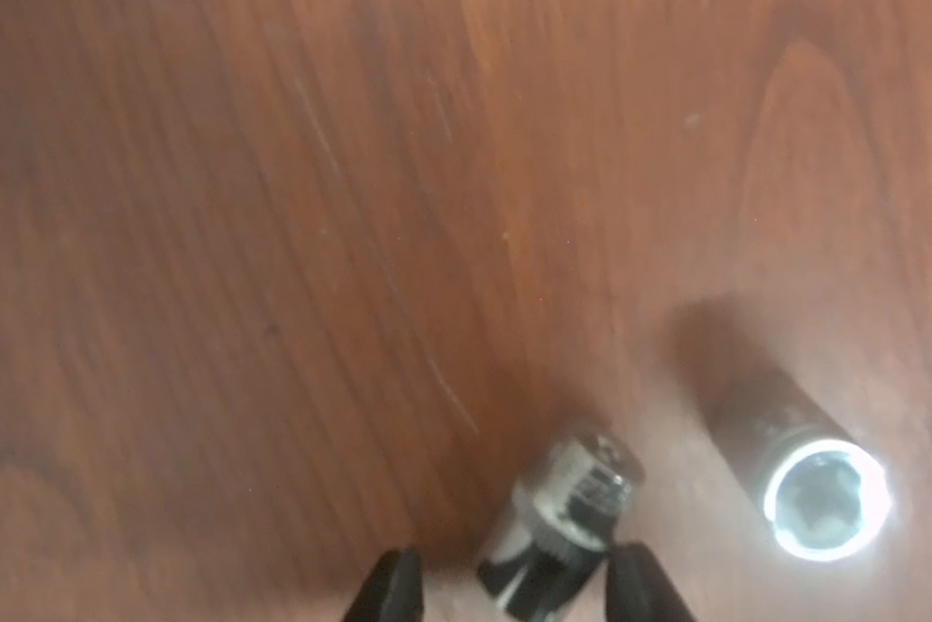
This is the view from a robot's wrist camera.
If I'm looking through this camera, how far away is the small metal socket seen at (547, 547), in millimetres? Approx. 90 mm
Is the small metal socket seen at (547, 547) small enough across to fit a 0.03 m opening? Yes
